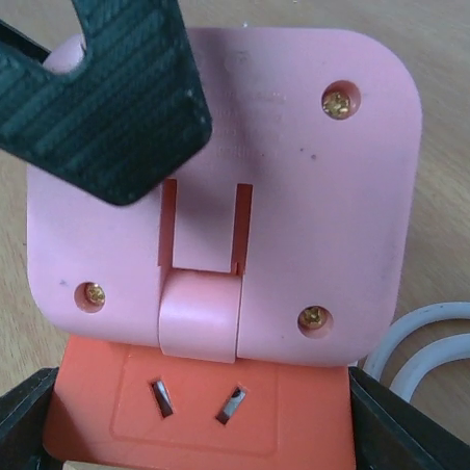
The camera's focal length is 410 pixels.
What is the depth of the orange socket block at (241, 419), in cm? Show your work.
Real size: about 5.6 cm
Opposite edges: (52, 399), (352, 432)
Apparent size = sqrt((352 - 52)^2 + (432 - 399)^2) = 302 px
Distance = focal length * real size / apparent size = 410 * 5.6 / 302 = 7.6 cm
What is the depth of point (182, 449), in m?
0.073
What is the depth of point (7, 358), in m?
0.181
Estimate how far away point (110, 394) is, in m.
0.078
